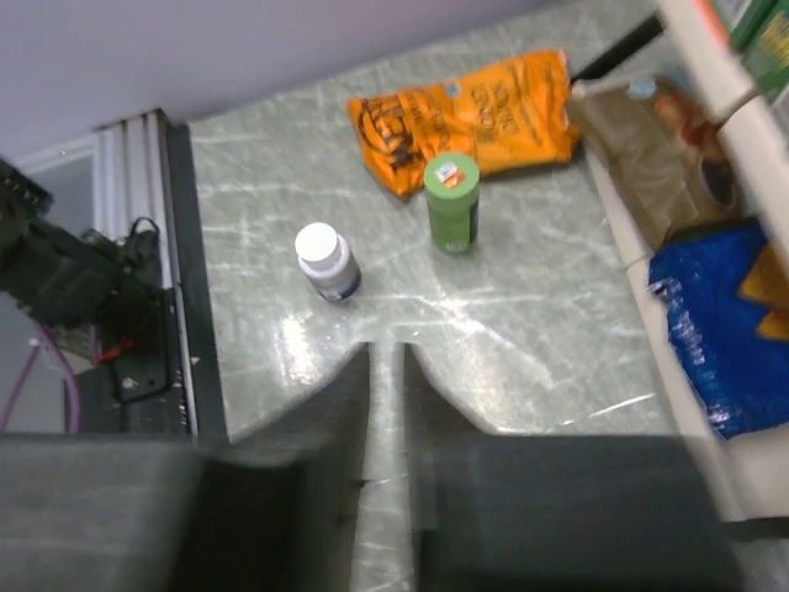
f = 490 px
### Distance the end effector must still advance to come level with the pill bottle at [453, 172], in inches? Tell me briefly.
Something like 10.9 inches.

### Is the white-capped bottle at [327, 262] inside 8.9 inches of the manipulator's finger tips? (Y/N)
N

### Operator question: is the pill bottle at [453, 172] to the gripper's left in this view? (Y/N)
N

